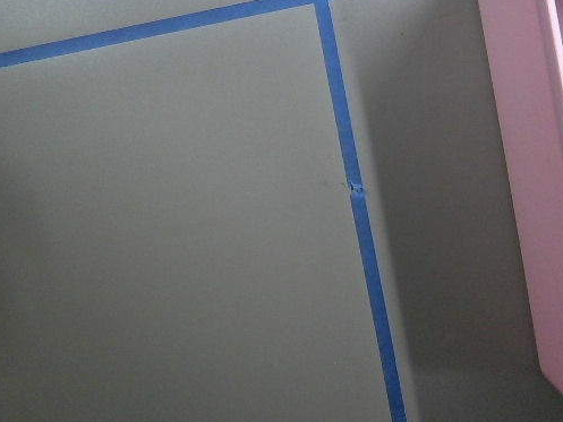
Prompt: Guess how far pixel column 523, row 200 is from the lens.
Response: 33.9 cm

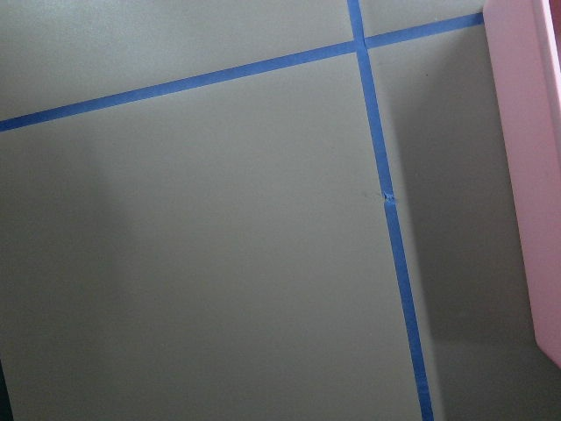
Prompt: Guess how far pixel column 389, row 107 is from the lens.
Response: 35.2 cm

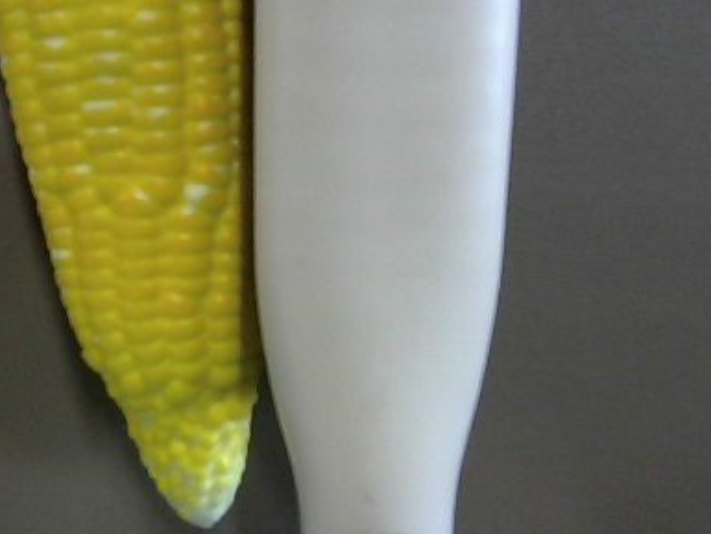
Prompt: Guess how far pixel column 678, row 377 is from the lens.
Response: 19.7 cm

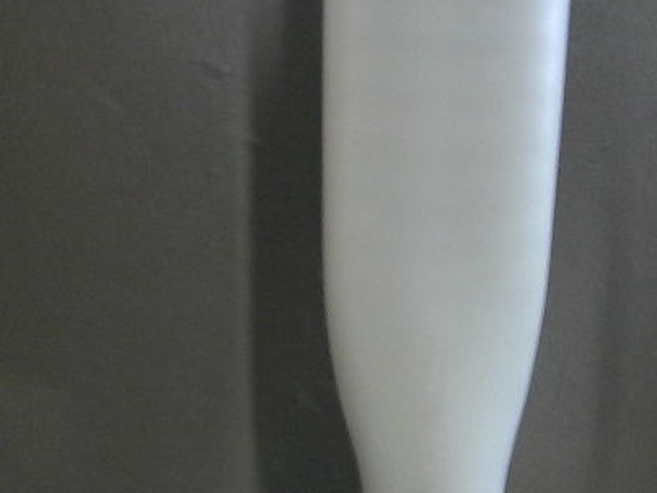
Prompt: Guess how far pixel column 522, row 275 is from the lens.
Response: 14.8 cm

